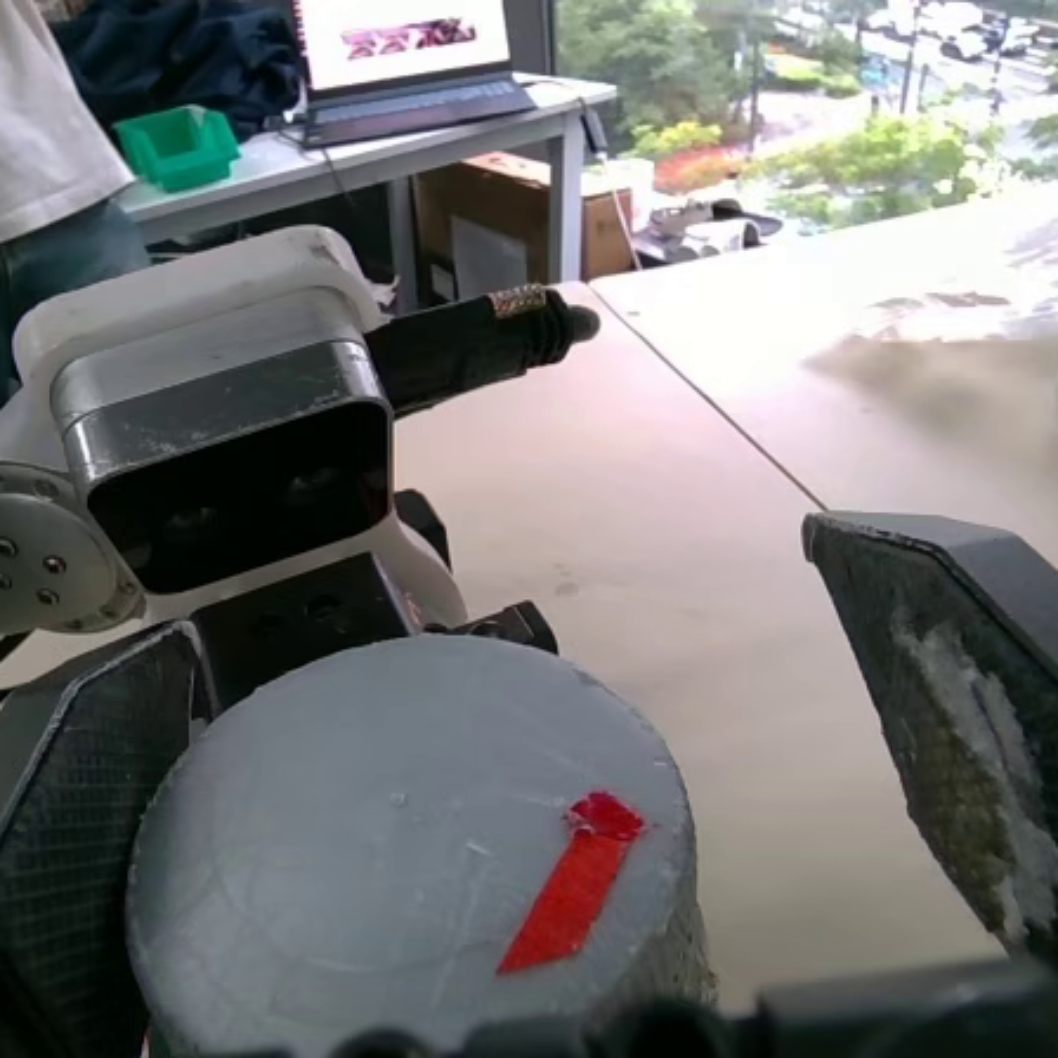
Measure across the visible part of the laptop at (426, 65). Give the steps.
True size ≈ 29.2 cm
Opposite edges: (308, 74), (508, 60)
Apparent size = √((508 − 308)² + (74 − 60)²) = 200 px
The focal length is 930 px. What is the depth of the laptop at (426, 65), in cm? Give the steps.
Distance from the camera = focal length × true size / apparent size = 930 × 29.2 / 200 = 135.8 cm
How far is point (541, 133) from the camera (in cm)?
121.0
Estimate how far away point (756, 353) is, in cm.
52.5
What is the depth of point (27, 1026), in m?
0.064
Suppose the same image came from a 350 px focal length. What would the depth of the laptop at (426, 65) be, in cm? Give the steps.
Distance from the camera = focal length × true size / apparent size = 350 × 29.2 / 200 = 51.1 cm
